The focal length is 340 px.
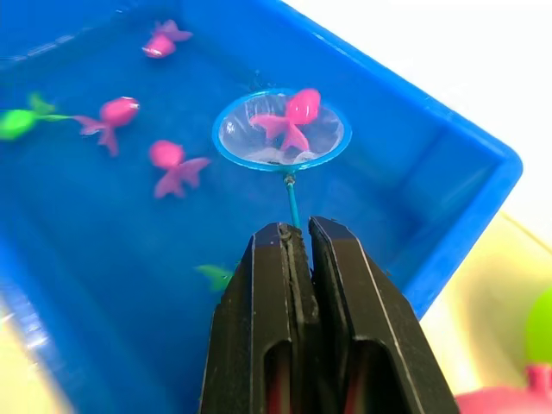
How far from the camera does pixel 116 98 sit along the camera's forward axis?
0.225 meters

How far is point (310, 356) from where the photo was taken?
0.062 m

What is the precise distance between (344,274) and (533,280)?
0.193 metres

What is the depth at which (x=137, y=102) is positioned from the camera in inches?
8.89

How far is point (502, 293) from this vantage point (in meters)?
0.191

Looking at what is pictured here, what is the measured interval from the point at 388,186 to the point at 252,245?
154 mm

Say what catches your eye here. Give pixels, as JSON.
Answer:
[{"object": "net", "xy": [282, 129]}]

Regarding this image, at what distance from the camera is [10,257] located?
0.401 feet

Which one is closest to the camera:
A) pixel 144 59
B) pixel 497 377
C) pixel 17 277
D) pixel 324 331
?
pixel 324 331

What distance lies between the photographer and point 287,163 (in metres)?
0.166

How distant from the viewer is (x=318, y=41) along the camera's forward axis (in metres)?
0.193

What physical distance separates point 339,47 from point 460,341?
6.78 inches

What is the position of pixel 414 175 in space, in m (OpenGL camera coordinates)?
(0.080, 0.017, -0.196)

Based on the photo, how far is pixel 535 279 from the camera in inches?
7.75

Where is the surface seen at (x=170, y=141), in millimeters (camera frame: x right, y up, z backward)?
(-66, 39, -210)

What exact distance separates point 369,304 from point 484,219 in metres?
0.111

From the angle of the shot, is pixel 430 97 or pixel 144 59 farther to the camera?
pixel 144 59

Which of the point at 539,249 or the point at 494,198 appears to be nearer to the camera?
the point at 494,198
